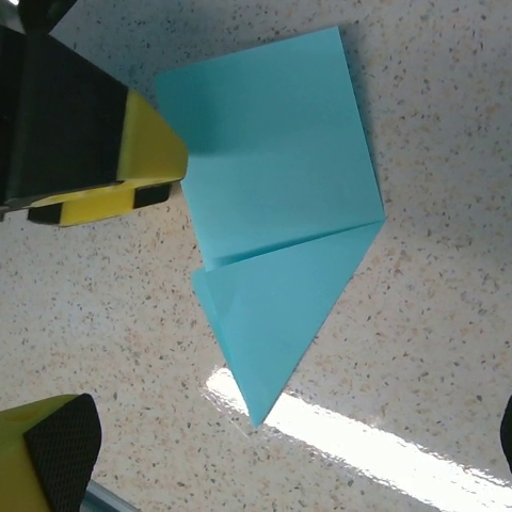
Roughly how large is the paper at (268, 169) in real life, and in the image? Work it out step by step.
True size ≈ 17.3 cm
Opposite edges: (239, 52), (312, 341)
Size in the image = √((312 - 239)² + (341 - 52)²) = 298 px
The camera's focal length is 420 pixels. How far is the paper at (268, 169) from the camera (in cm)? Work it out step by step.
Depth = focal length × true size / size in the image = 420 × 17.3 / 298 = 24.4 cm
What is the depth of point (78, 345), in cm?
29.7
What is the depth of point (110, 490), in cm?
28.1
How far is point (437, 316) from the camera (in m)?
0.202
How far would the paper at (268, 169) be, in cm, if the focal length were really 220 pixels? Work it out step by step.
Depth = focal length × true size / size in the image = 220 × 17.3 / 298 = 12.8 cm
